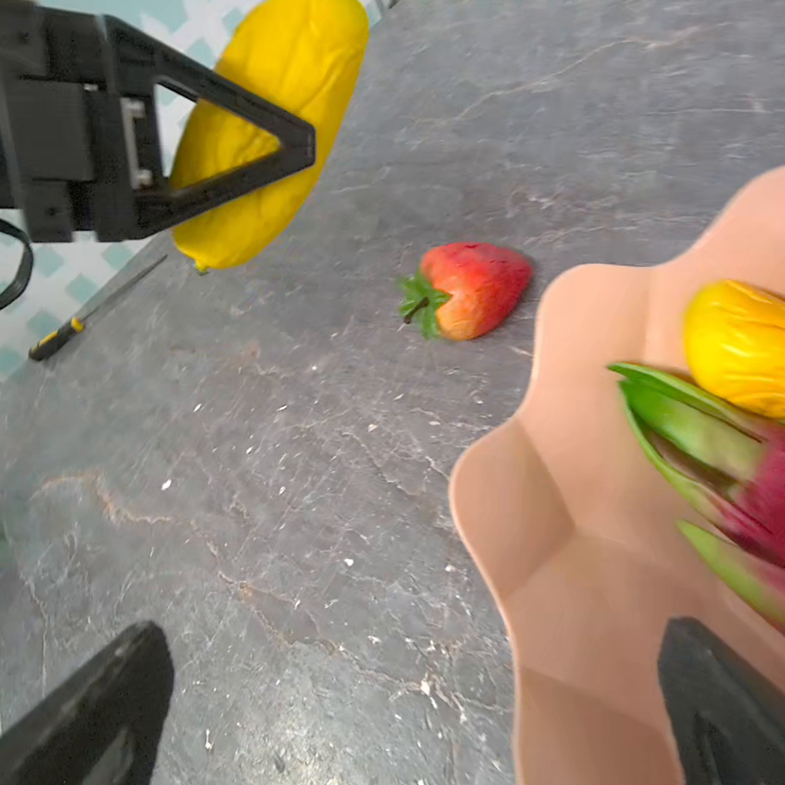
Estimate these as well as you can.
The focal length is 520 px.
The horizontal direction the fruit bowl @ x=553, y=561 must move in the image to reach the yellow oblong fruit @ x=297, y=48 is left.
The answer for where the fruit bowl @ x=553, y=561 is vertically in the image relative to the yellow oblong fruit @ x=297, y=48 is down.
